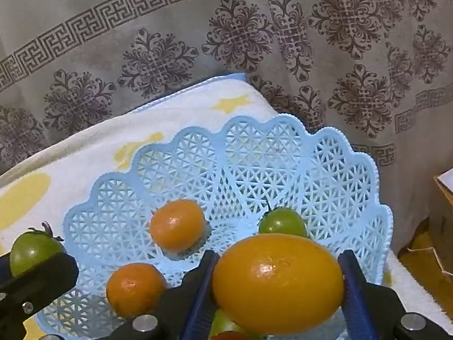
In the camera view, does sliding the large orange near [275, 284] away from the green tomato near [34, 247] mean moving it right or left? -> right
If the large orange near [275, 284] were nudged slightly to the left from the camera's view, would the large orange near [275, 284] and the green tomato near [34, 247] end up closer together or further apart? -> closer together
